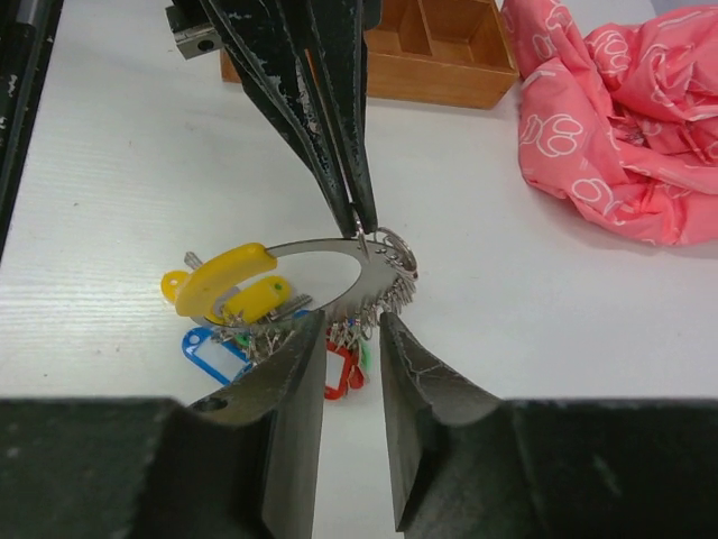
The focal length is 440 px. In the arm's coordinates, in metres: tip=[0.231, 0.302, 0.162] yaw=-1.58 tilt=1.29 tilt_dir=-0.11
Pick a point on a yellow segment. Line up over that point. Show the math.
Yellow segment: pixel (248, 261)
Going straight down, the gripper lands at: (275, 380)
Error right in the image ≈ -0.035 m
Error up in the image ≈ 0.023 m
Image right, in the arm's axes = (cos(yaw), sin(yaw)) = (cos(-1.58), sin(-1.58)) = (-0.009, -1.000)
Image up, in the arm's axes = (-sin(yaw), cos(yaw)) = (1.000, -0.009)
Move = error right × image right + error up × image up = -0.035 × (-0.009, -1.000) + 0.023 × (1.000, -0.009) = (0.023, 0.035) m
Goal = tip + move = (0.231, 0.302) + (0.023, 0.035) = (0.254, 0.337) m
Length of the move = √(0.023² + 0.035²) = 0.042 m
Lined up to begin with (within 0.02 m)? 0.042 ≥ 0.02, so no
